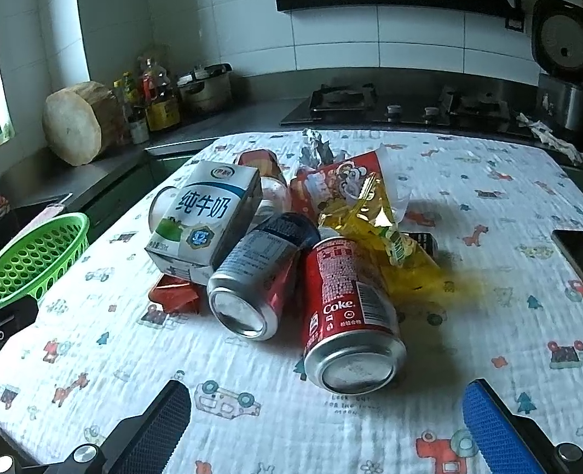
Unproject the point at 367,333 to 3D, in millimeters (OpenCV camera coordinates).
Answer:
(42, 53, 180)

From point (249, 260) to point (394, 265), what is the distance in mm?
112

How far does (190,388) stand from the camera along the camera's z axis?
23.5 centimetres

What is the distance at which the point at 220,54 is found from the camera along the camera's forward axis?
1284 mm

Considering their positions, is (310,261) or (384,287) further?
(310,261)

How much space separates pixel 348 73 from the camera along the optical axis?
3.957 feet

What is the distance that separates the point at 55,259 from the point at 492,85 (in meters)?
1.492

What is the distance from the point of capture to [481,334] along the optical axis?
0.768ft

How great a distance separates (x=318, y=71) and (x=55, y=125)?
3.377 feet

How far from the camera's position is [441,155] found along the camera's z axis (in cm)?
57.5

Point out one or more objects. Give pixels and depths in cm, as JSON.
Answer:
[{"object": "yellow wrapper", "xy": [380, 228], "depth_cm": 24.8}, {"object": "printed cloth", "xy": [380, 463], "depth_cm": 16.6}, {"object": "milk carton", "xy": [205, 223], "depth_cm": 27.0}, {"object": "silver can", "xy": [254, 277], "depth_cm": 23.5}, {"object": "red coke can", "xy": [352, 310], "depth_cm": 19.2}]

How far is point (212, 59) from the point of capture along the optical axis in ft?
4.272

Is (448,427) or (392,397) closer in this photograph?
(448,427)

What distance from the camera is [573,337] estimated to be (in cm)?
20.7

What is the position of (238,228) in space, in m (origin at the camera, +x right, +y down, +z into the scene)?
(-0.044, -0.008, 0.284)

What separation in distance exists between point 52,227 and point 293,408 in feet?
2.112

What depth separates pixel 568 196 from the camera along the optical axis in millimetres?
414

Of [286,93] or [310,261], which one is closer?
[310,261]
